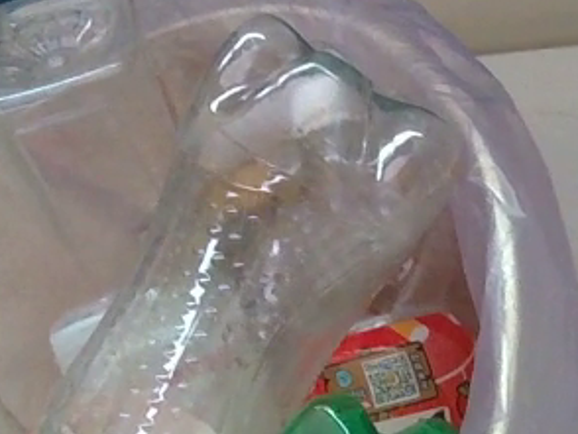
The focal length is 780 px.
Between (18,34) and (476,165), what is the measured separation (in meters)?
0.159

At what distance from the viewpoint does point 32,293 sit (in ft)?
1.071

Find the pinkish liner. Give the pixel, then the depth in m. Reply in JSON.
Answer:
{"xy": [521, 305], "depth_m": 0.153}

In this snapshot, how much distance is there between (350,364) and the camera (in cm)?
22.9

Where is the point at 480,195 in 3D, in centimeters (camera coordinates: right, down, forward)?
(4.3, -0.5, 17.0)

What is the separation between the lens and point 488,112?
185 millimetres

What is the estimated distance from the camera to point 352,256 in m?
0.183

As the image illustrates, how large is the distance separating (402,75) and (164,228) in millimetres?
74

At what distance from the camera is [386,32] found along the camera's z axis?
217 millimetres

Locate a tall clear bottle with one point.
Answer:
[229,305]

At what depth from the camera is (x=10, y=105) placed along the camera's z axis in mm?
248

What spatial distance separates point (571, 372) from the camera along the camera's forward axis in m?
0.160

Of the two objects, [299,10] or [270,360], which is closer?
[270,360]

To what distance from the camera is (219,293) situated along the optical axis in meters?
0.187

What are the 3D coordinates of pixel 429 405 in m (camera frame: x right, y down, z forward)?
(0.042, 0.056, 0.225)

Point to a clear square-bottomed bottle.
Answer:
(42, 57)

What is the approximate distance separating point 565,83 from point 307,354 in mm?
440
